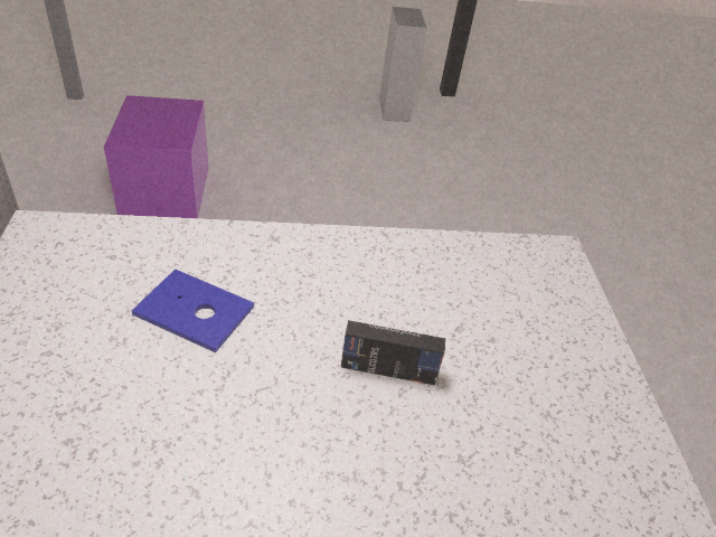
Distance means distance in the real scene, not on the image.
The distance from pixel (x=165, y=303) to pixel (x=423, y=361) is 44.0 centimetres.
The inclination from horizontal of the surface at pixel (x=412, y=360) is 90 deg.
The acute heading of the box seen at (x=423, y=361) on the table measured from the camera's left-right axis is 9 deg.
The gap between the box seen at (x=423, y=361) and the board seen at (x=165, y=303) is 17.9 centimetres.
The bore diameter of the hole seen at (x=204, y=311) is 3.4 centimetres.
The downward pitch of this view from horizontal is 43 deg.
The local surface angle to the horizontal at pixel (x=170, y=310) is 0 deg.
